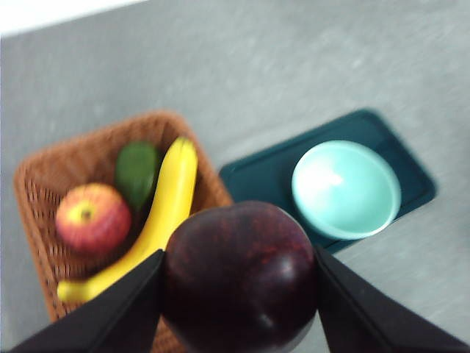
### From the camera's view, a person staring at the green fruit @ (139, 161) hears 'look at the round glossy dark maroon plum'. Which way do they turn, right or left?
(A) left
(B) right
B

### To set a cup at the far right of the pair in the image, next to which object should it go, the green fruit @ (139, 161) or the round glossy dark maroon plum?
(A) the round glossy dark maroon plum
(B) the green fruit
A

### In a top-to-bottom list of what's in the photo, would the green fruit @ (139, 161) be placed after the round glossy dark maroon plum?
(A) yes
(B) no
B

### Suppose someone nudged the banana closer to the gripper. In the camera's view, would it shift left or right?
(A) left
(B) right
B

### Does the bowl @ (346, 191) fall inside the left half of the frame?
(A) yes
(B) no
B

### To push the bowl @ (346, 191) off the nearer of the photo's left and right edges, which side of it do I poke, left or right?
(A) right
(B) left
B

